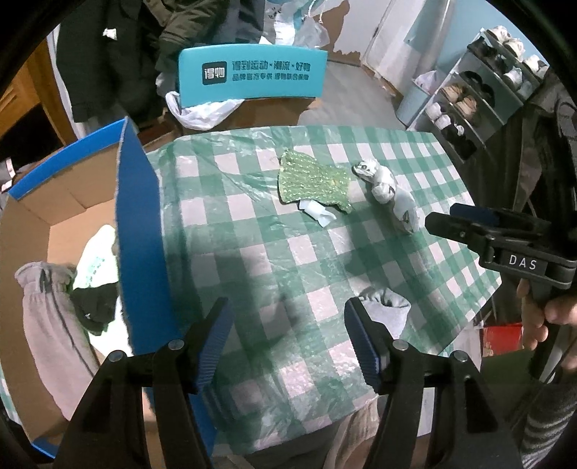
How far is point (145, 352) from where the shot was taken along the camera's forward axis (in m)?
0.097

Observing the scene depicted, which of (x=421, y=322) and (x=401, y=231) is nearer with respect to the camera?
(x=421, y=322)

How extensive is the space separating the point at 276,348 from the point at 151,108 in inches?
33.14

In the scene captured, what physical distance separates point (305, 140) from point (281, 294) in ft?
0.753

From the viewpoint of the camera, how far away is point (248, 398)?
0.178 m

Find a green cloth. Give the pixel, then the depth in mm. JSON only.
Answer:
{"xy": [312, 185], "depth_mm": 281}

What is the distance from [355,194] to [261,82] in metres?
0.331

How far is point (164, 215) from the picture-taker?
227mm

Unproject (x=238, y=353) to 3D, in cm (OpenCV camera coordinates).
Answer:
(-4.8, 10.8, 19.6)

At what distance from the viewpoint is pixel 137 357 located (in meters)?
0.065

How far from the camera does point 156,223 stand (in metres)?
0.202

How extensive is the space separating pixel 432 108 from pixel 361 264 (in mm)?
1143

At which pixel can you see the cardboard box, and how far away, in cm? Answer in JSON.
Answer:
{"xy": [139, 224], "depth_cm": 14.9}

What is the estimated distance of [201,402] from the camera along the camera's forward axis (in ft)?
0.531

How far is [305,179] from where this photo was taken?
28.8 cm

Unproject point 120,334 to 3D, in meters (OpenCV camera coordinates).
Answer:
(-0.176, 0.096, 0.169)

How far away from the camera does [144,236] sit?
6.19 inches

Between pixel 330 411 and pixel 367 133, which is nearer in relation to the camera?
pixel 330 411

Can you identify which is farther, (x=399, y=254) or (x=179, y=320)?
(x=399, y=254)
